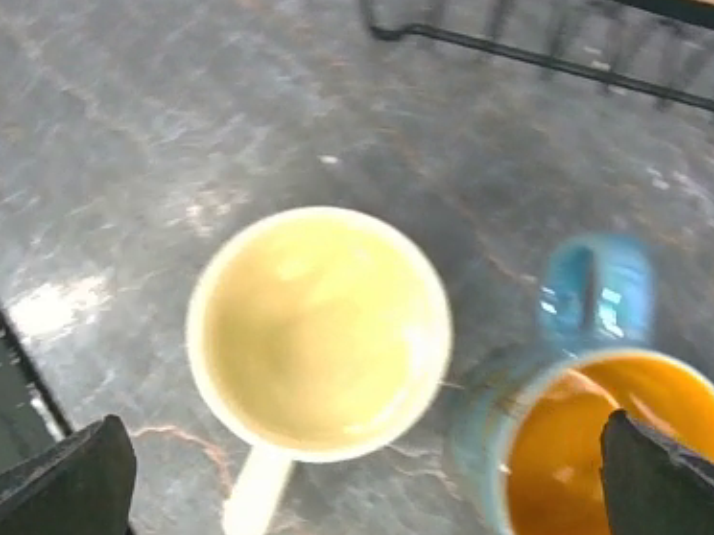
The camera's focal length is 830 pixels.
(1) Need depth of the spot at pixel x=20, y=14 from the camera. [cm]
Solution: 38.4 cm.
(2) Can you tell how far the spot at pixel x=459, y=48 is from the camera, in cm?
Solution: 38.7 cm.
(3) the depth at the spot at pixel x=404, y=135, in cm?
Solution: 38.3 cm.
(4) Give me the direct distance from the spot at pixel x=20, y=14 to the spot at pixel x=137, y=403. [cm]
Solution: 18.2 cm.
(5) How far into the scene is the spot at pixel x=137, y=403, counting from the camera, in cm?
Solution: 37.0 cm.
